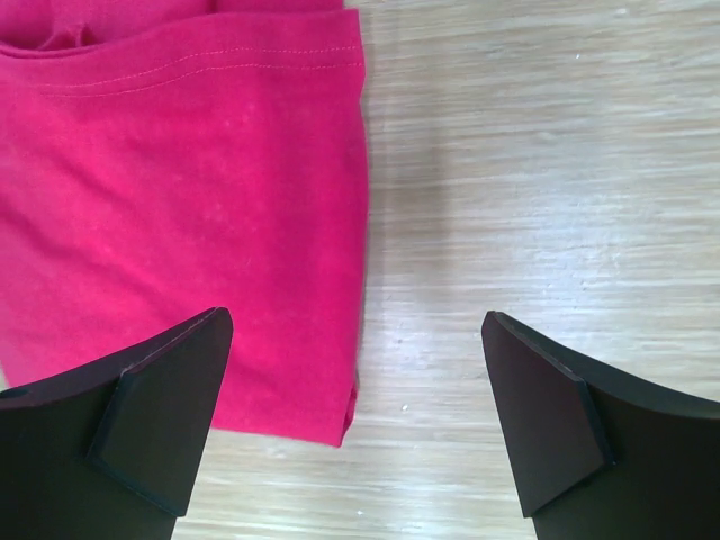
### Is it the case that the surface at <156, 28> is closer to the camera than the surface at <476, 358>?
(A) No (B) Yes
B

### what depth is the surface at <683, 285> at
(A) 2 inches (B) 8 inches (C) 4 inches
B

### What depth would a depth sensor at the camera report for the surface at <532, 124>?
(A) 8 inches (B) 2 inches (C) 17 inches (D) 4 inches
A

